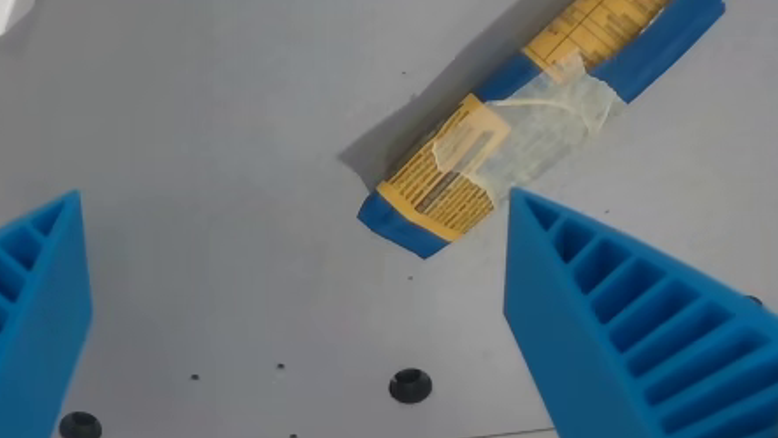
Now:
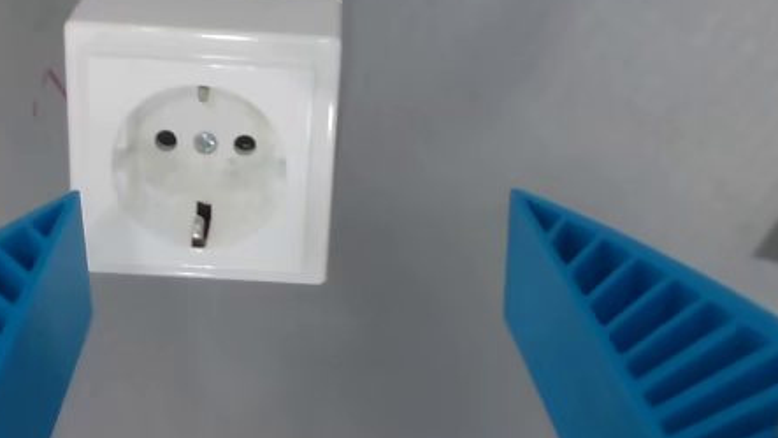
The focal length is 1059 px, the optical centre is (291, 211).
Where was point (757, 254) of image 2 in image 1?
[340, 157]
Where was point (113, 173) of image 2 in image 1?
out of view
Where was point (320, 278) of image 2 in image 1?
[0, 30]
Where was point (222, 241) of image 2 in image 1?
out of view
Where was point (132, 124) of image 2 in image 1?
out of view
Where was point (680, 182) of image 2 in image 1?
[301, 82]
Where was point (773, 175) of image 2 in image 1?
[366, 101]
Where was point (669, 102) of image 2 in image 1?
[310, 19]
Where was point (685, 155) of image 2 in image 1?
[310, 63]
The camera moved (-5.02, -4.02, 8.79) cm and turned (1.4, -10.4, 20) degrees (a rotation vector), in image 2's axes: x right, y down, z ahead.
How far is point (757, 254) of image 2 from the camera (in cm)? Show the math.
Match in image 1: (340, 157)
Lens distortion: small
Corrected for the turn = (340, 157) rotated by (-1.4, 10.4, -20) degrees = (515, 134)
Parallax in x = 515 - 757 = -242 px
Pixels from centre = 515 - 291 = 224 px
Depth = (focal length · move right - pixels from centre · move ahead) / parallax = (1059 · (-5.02) - 224 · 8.79) / (-242) = (-5316.18 - 1968.96) / (-242) = -7285.14 / (-242) = 30.1 cm
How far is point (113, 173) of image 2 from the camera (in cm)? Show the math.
Match in image 1: out of view, so can't triangulate
Depth by eye ≈ 24.5 cm
